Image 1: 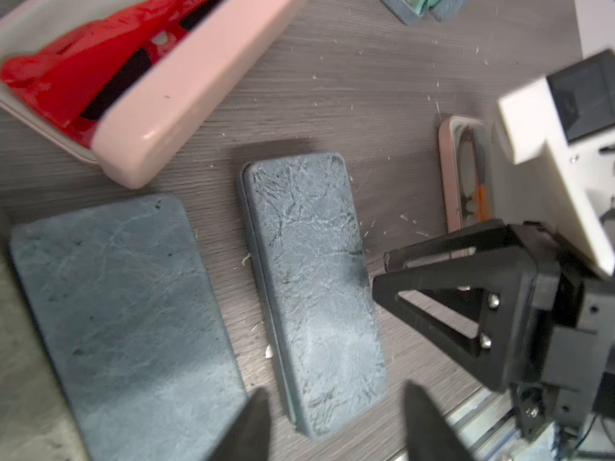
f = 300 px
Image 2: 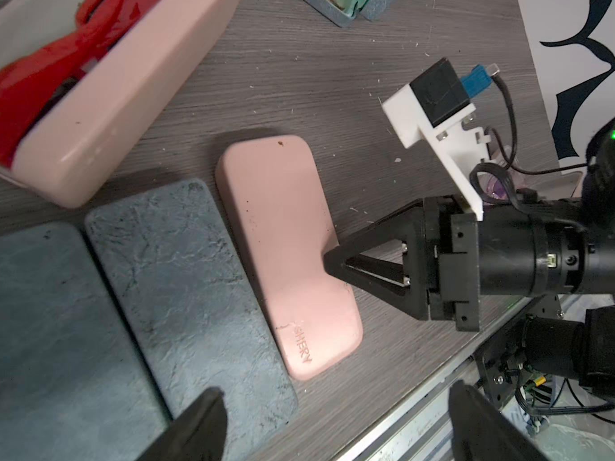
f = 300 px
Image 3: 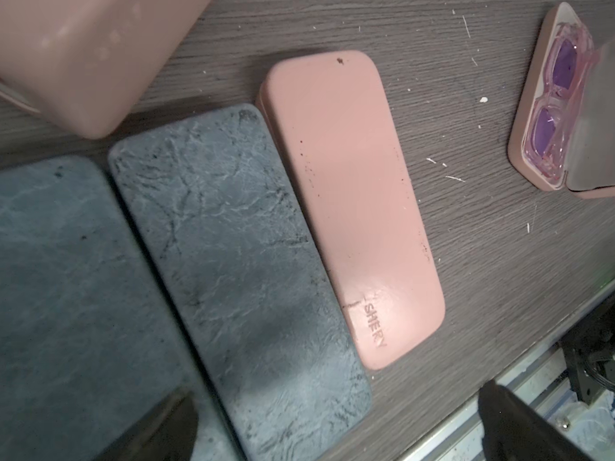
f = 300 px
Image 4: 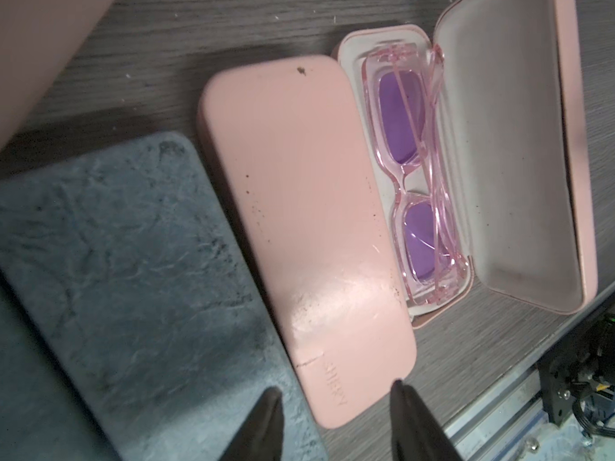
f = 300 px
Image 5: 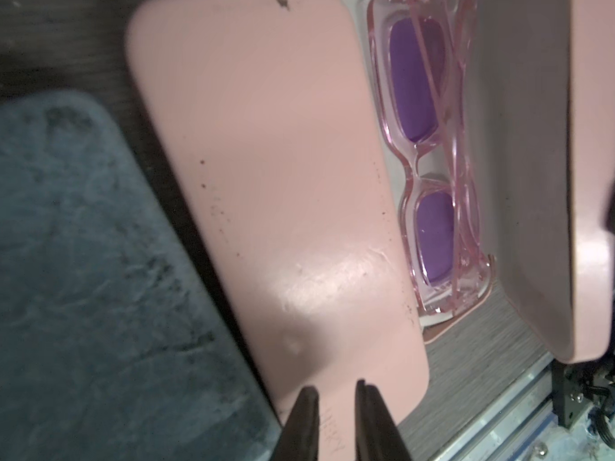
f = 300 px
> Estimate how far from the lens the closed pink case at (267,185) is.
3.5 inches.
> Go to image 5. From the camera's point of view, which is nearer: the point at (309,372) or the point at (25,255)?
The point at (25,255).
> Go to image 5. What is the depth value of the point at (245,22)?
3.2 inches.
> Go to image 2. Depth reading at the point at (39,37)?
7.6 inches.
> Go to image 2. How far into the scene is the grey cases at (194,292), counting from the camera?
7.1 inches.
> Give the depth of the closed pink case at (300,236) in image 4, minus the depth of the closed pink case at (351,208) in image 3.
-1.1 inches.
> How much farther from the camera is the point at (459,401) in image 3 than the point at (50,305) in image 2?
2.8 inches.
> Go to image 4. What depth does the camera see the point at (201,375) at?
4.5 inches.
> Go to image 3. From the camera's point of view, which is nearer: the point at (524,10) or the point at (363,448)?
The point at (363,448).
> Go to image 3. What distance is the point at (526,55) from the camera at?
10.6 inches.
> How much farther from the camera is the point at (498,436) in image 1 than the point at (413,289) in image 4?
4.2 inches.
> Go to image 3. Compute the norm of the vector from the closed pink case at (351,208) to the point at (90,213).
4.3 inches.
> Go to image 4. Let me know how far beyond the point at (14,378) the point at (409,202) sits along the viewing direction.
3.6 inches.
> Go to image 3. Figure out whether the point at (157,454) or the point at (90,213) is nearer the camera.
The point at (157,454).
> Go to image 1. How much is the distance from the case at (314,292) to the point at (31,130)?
6.4 inches.
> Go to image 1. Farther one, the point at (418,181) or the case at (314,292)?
The point at (418,181).
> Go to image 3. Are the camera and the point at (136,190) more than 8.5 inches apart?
No.
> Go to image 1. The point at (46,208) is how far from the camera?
6.2 inches.
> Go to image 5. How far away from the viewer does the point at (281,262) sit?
3.6 inches.
